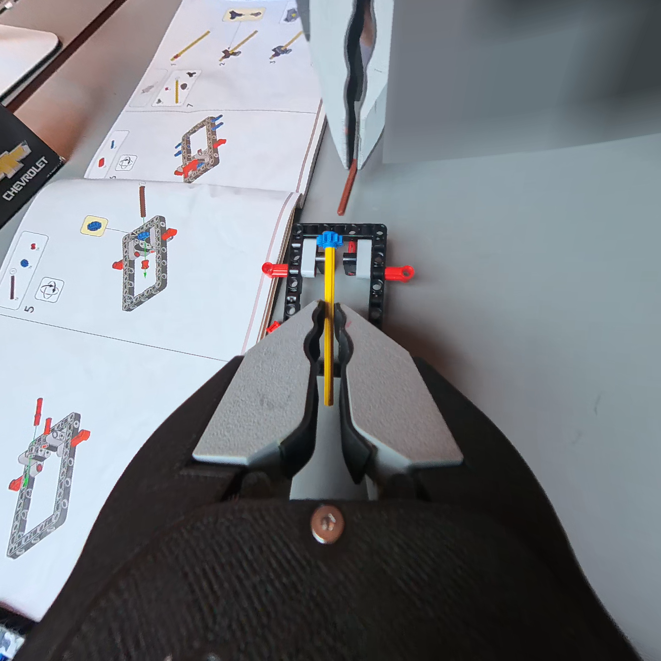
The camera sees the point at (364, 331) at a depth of 4.3 inches.
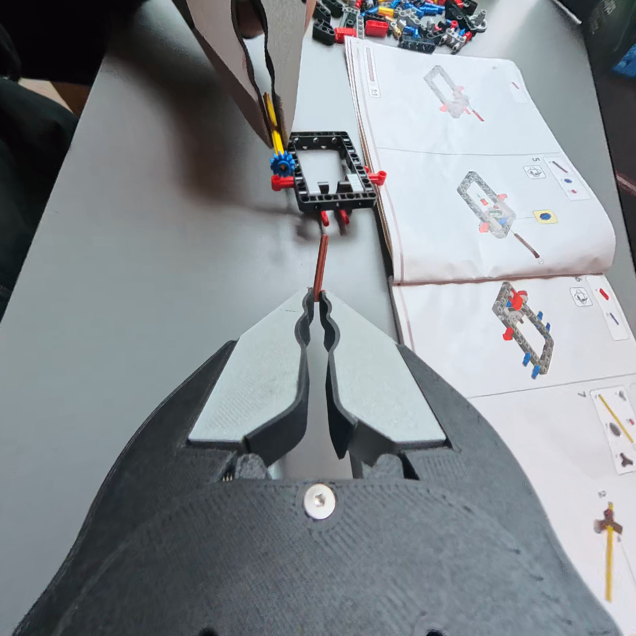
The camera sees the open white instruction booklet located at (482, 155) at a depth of 9.7 inches.
